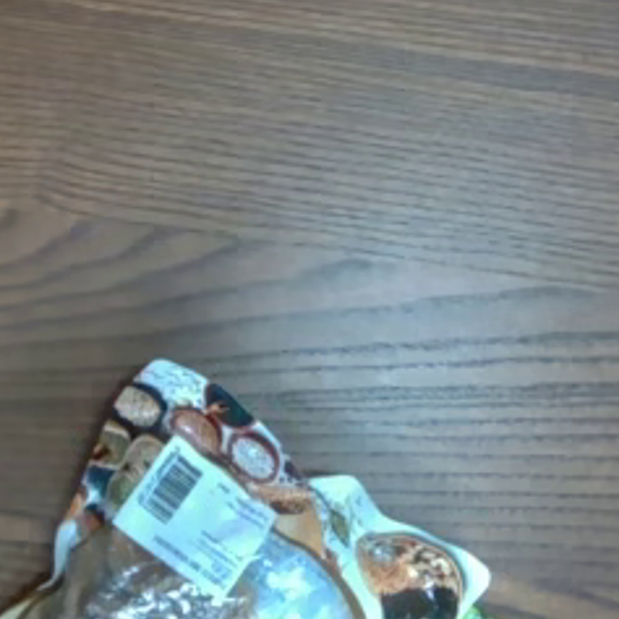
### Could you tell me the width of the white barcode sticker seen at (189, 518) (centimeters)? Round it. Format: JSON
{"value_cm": 5}

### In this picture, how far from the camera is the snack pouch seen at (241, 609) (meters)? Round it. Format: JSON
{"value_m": 0.30}

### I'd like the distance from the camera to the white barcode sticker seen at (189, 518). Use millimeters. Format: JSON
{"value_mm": 306}

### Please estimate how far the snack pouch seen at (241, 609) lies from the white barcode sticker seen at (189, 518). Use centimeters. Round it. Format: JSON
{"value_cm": 4}

